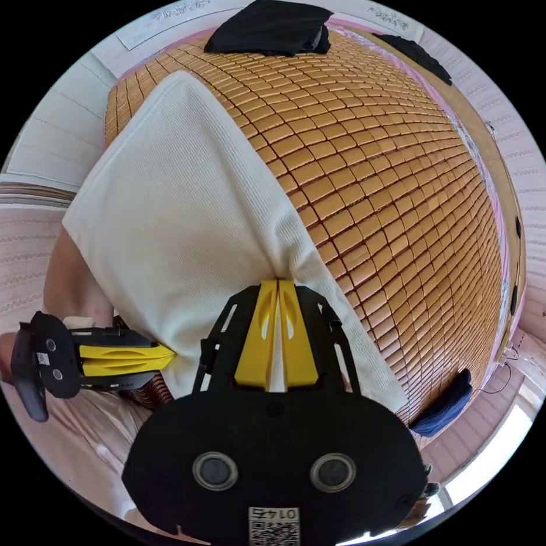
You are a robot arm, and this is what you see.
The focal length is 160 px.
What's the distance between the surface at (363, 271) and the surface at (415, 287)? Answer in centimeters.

9.8 cm

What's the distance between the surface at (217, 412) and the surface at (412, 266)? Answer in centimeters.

25.4 cm

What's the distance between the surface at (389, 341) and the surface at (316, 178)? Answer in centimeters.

23.1 cm

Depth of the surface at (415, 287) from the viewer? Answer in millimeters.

176 mm

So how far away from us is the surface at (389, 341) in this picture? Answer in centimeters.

18.0 cm

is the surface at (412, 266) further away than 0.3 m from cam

no

